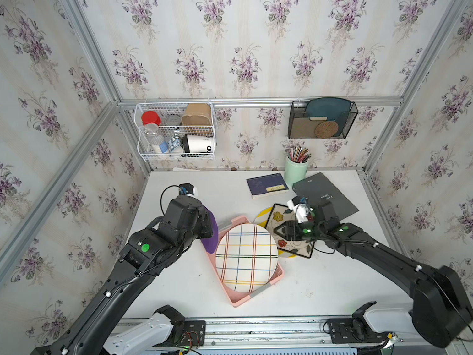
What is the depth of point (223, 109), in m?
1.026
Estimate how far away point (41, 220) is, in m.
0.588
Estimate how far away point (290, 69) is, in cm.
90.1
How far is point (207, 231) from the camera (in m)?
0.591
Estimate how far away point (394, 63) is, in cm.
87.8
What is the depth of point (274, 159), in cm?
123.0
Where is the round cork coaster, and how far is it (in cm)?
(325, 129), 99.6 cm
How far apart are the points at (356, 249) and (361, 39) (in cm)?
74.6
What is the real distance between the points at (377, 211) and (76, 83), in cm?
130.4
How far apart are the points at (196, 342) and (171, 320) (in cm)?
15.5
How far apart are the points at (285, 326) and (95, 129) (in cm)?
94.3
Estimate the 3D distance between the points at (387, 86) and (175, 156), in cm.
92.9
